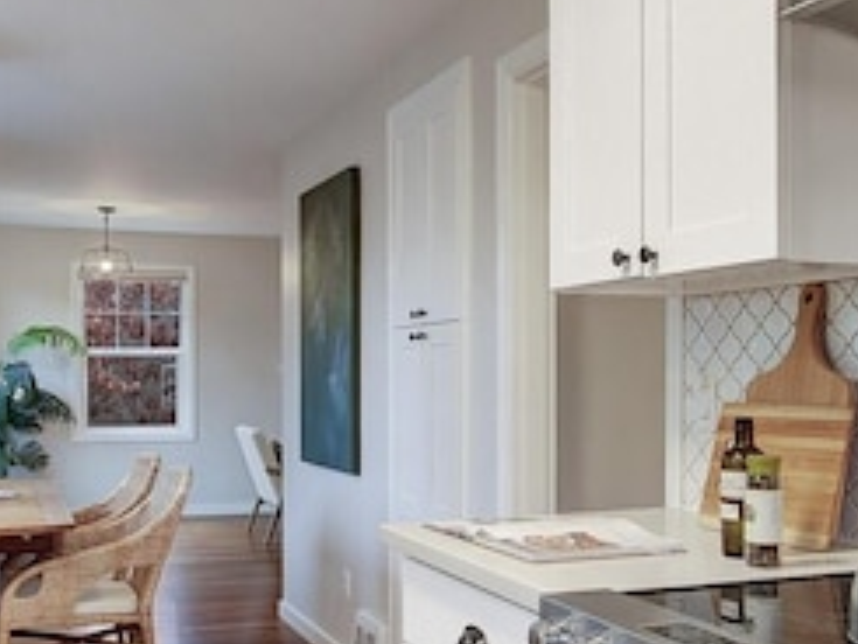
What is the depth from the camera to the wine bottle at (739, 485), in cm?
182.4
